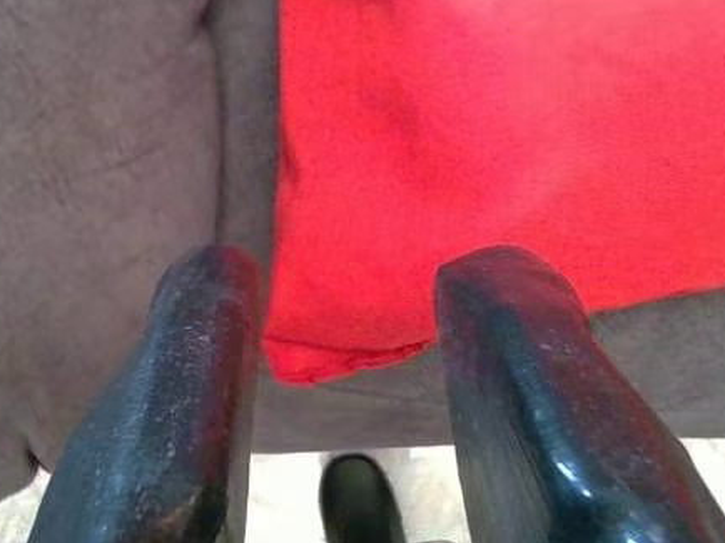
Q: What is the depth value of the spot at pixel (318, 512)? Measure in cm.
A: Its depth is about 64.4 cm.
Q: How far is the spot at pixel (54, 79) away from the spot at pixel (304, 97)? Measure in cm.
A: Around 7.2 cm, point to point.
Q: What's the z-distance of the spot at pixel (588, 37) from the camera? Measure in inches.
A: It's 7.0 in away.
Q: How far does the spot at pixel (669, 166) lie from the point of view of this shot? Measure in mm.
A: About 184 mm.
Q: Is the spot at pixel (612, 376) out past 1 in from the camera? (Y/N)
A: Y
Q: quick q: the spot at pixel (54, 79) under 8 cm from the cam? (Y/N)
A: N
